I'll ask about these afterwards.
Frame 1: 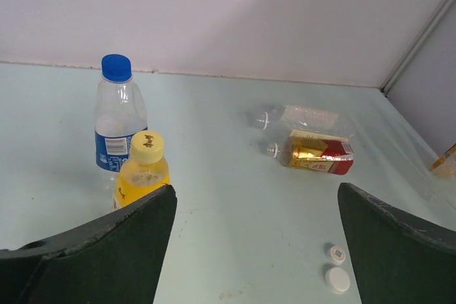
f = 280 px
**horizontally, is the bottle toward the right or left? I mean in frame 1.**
Left

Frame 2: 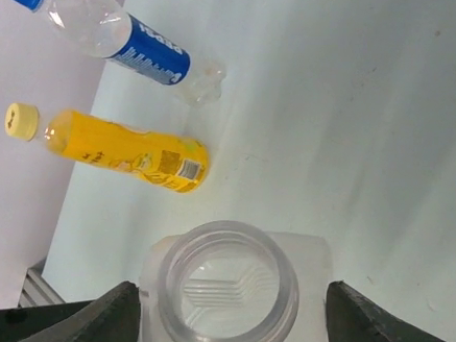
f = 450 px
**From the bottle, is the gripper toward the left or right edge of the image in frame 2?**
Right

